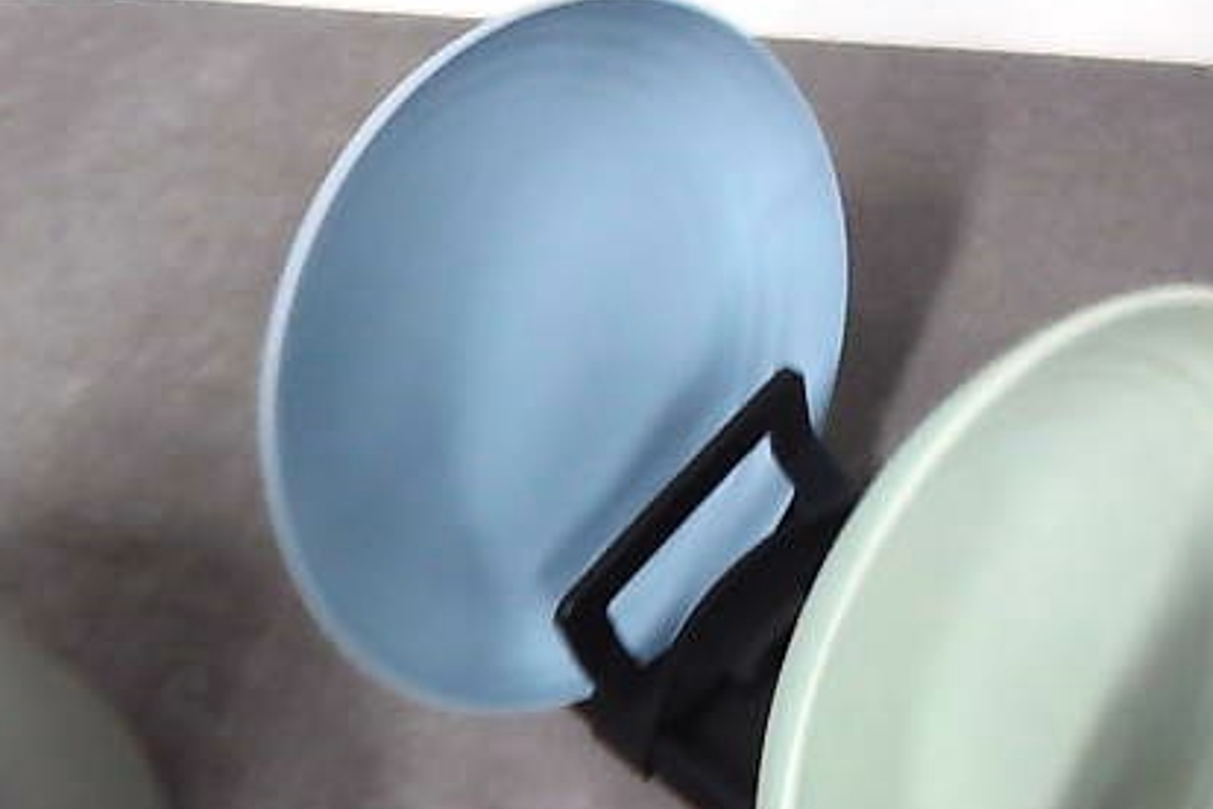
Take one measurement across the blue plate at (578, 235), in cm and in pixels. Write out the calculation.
Real span: about 19.7 cm
Opposite edges: (309, 602), (772, 58)
Apparent span = sqrt((772 - 309)^2 + (602 - 58)^2) = 714 px
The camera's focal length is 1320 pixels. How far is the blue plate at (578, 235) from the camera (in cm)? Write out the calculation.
Depth = focal length * real span / apparent span = 1320 * 19.7 / 714 = 36.4 cm
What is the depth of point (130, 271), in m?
0.58
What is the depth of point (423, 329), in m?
0.35
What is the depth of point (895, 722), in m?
0.29
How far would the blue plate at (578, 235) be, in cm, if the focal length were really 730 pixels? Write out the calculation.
Depth = focal length * real span / apparent span = 730 * 19.7 / 714 = 20.1 cm
